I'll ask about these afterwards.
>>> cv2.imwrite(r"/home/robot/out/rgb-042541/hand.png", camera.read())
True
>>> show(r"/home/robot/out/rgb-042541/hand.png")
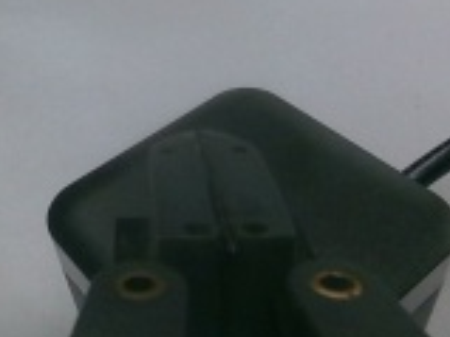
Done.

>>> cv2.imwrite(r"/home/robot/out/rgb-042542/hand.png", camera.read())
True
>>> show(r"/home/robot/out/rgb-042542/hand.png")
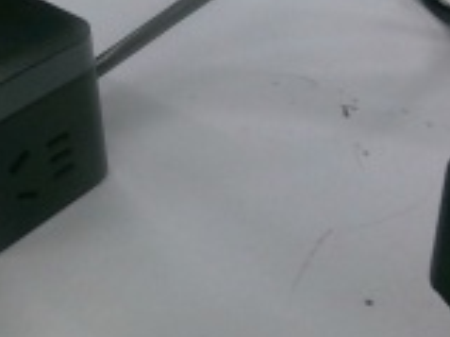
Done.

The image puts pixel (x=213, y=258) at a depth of 18.6 cm.
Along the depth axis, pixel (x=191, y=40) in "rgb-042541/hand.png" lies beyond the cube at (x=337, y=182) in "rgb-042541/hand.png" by 13.5 cm.
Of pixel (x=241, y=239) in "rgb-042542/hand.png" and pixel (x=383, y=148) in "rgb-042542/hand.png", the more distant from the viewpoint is pixel (x=383, y=148) in "rgb-042542/hand.png".
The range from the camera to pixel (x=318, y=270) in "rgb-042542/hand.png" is 18.4 cm.
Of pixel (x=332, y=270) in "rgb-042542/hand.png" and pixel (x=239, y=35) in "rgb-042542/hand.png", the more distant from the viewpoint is pixel (x=239, y=35) in "rgb-042542/hand.png".
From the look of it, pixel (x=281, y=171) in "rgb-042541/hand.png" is 12.1 cm from the camera.
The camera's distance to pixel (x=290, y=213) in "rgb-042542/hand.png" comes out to 20.1 cm.
